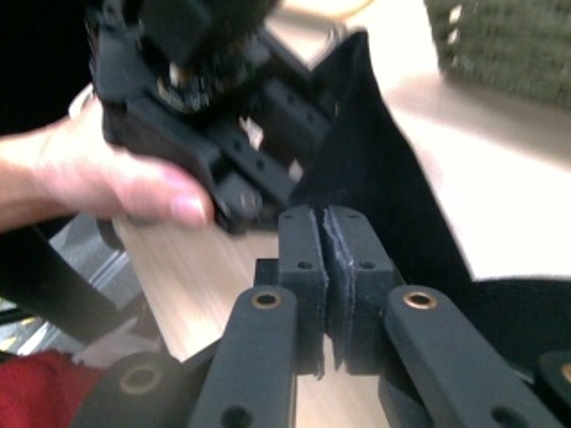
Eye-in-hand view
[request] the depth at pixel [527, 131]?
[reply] 162 mm.
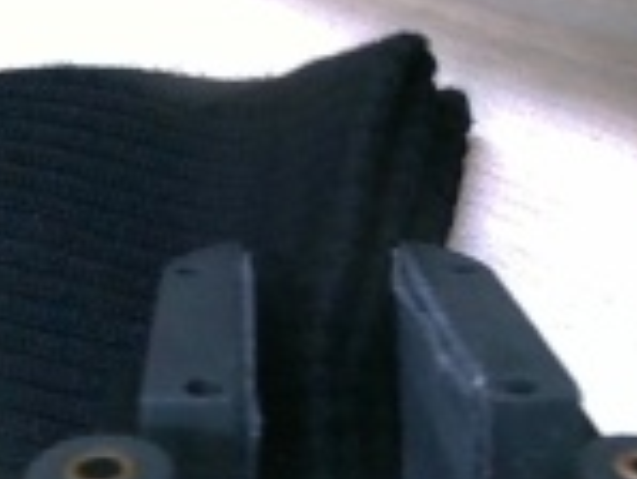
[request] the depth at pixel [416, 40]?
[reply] 110 mm.
